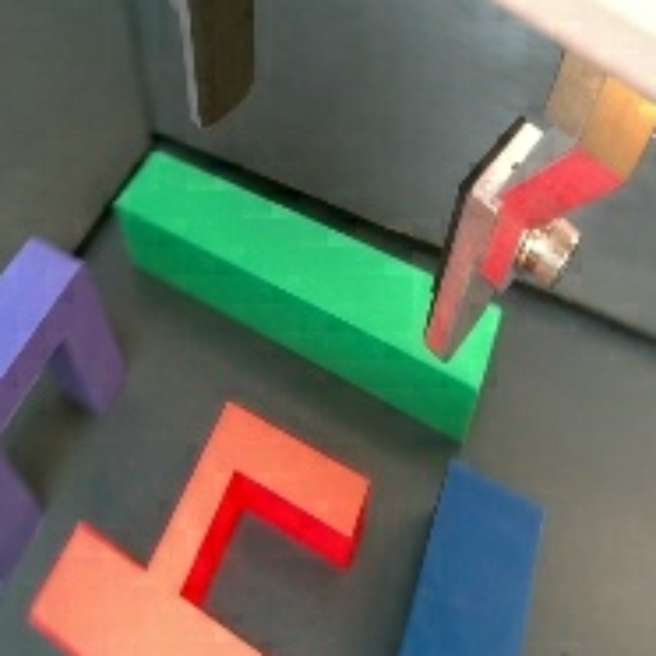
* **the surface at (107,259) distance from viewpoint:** 0.320 m
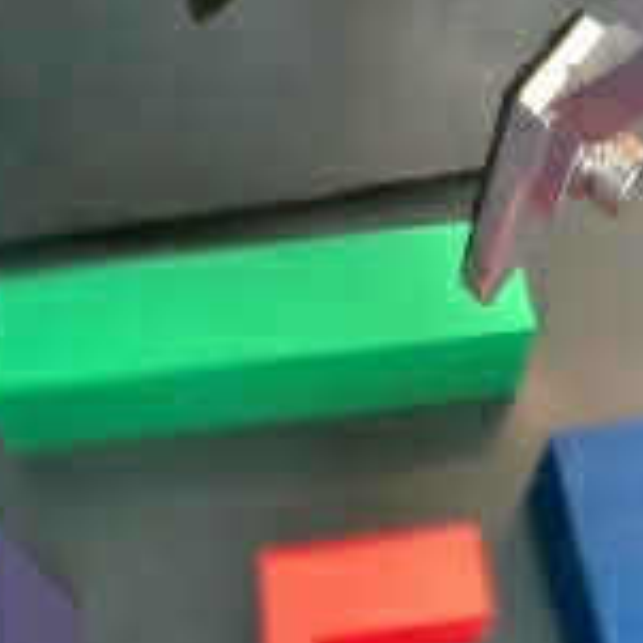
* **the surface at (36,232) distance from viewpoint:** 0.294 m
